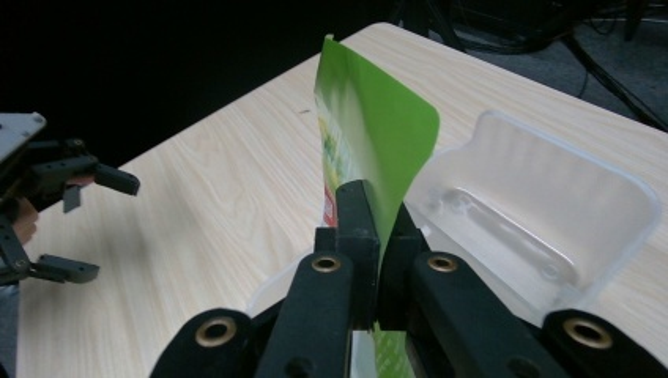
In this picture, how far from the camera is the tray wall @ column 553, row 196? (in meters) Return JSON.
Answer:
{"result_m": 0.242}
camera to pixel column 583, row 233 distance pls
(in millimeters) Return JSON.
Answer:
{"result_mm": 239}
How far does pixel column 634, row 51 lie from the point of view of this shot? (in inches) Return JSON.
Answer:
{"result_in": 49.3}
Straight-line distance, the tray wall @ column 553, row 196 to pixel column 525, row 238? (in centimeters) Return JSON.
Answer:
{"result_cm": 4.8}
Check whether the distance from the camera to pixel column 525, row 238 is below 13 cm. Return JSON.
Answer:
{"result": false}
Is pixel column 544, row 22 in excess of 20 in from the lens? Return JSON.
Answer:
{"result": true}
